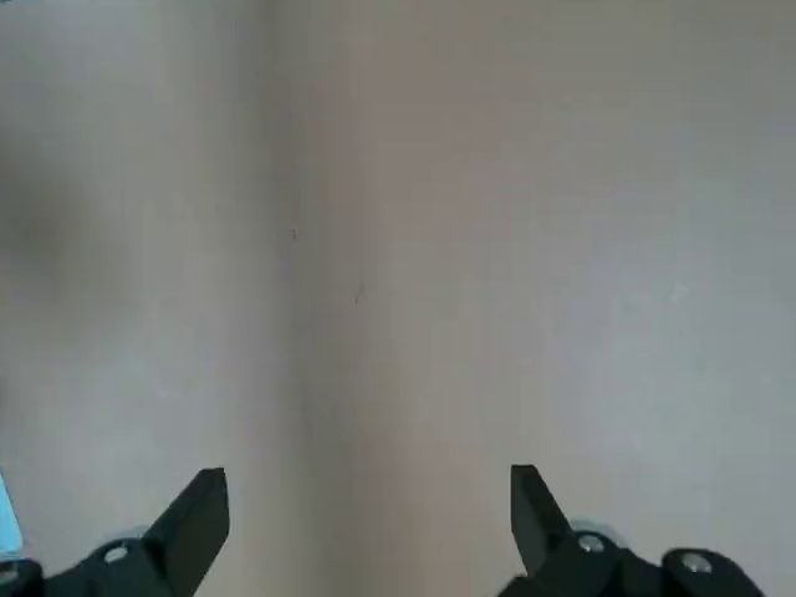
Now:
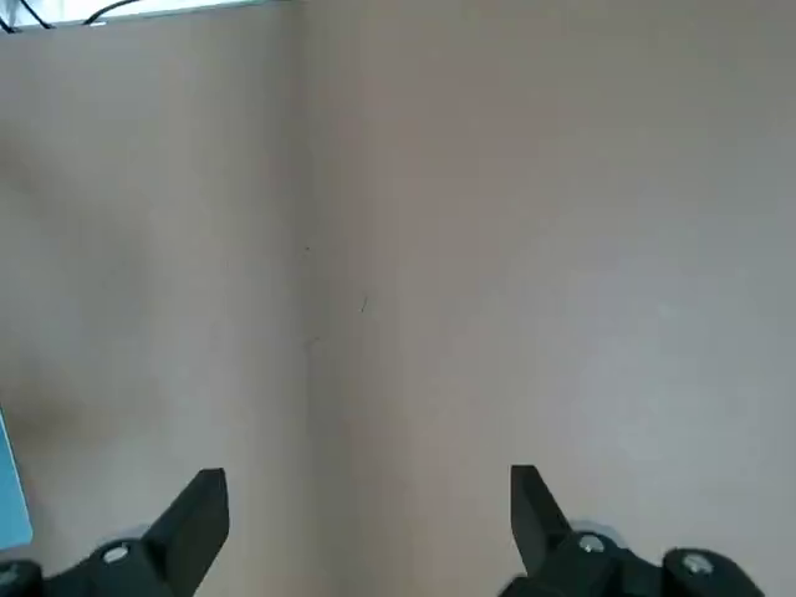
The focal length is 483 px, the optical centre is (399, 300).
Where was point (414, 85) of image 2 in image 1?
[405, 51]
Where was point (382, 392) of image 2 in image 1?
[379, 385]
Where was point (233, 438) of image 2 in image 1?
[223, 437]
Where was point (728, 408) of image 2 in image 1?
[748, 394]
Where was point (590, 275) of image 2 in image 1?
[599, 256]
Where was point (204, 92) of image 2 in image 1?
[176, 67]
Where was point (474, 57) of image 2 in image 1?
[470, 18]
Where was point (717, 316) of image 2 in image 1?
[737, 297]
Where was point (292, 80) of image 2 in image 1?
[271, 50]
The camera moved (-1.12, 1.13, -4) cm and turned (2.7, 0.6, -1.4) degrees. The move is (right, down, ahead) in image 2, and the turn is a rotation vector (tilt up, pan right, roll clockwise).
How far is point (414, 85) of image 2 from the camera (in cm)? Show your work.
In image 1: (405, 51)
Lens distortion: small
Corrected for the turn = (405, 51) rotated by (-2.7, -0.6, 1.4) degrees = (406, 79)
Disparity in x = 406 - 414 = -8 px, too small to triangulate
Estimated depth ≈ 57.8 cm
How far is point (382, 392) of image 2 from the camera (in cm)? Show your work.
In image 1: (379, 385)
Lens distortion: small
Corrected for the turn = (379, 385) rotated by (-2.7, -0.6, 1.4) degrees = (371, 408)
Disparity in y = 408 - 392 = 16 px
Pixels from centre = 408 - 300 = 108 px
Depth = (focal length × move down - pixels from centre × move ahead) / disparity = (483 × 1.13 - 108 × (-4)) / 16 = (545.79 - (-432)) / 16 = 977.79 / 16 = 61.1 cm
